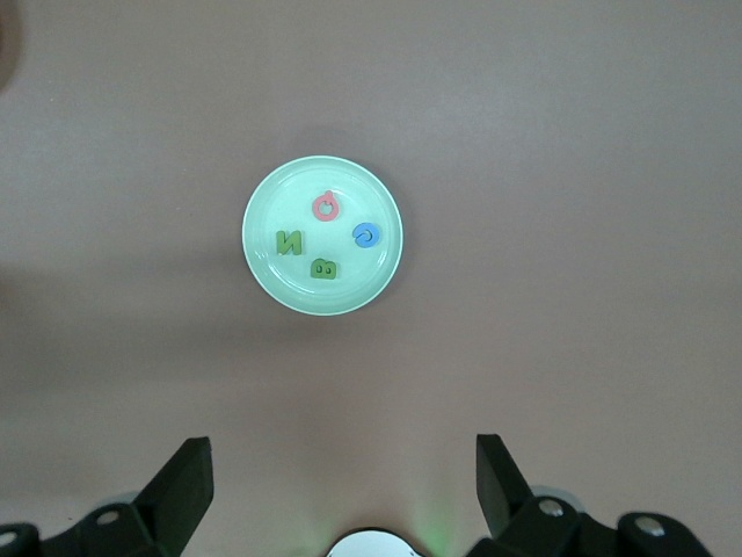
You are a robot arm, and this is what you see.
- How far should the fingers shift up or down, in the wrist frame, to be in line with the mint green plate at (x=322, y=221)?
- 8.7 cm up.
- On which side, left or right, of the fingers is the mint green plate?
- Left.
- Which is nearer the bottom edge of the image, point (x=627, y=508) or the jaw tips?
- Point (x=627, y=508).
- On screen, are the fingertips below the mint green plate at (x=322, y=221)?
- Yes.
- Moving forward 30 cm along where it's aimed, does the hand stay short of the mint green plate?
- Yes.
